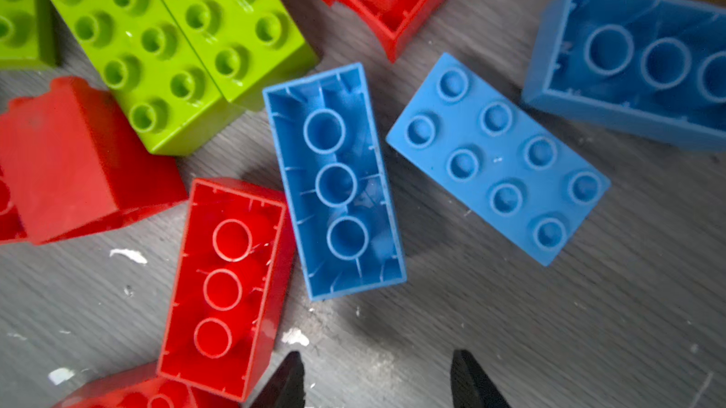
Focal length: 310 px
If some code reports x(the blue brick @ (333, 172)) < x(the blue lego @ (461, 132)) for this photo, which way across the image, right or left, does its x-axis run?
right
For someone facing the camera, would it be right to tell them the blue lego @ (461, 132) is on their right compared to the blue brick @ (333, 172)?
no
